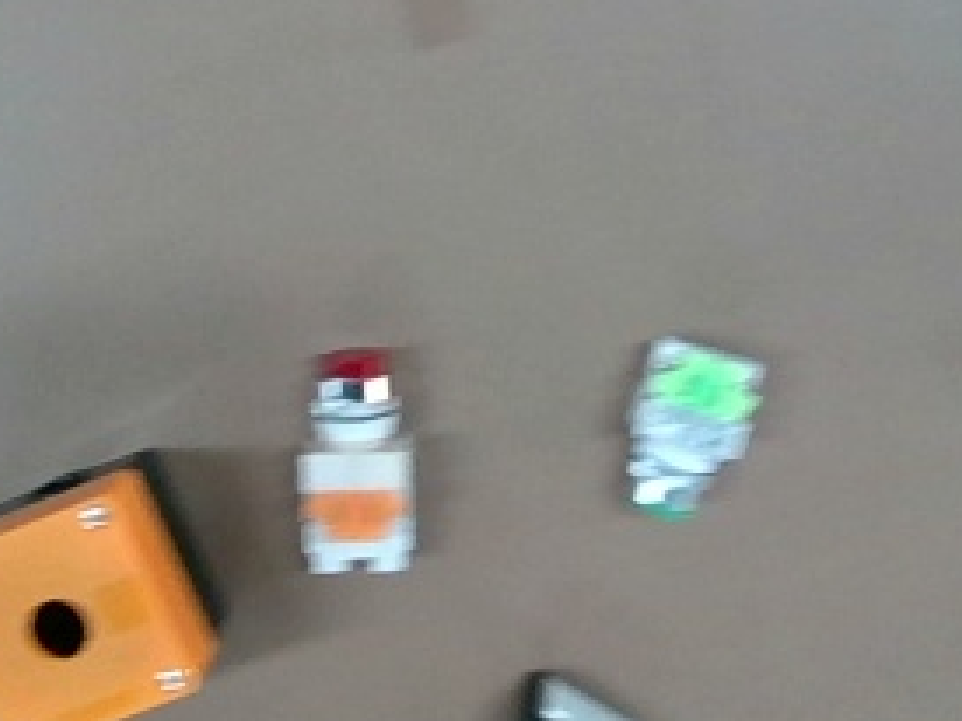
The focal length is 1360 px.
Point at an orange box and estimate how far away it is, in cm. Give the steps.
Location: (68, 603)
Edge pixels: (29, 502), (118, 719)
Span in the image = √((118 - 29)² + (719 - 502)²) = 235 px
Real span ≈ 8.1 cm
Distance = focal length × real span / span in the image = 1360 × 8.1 / 235 = 46.9 cm
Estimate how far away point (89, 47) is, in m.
0.499
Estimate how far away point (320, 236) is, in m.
0.511
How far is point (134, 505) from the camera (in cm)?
47.7
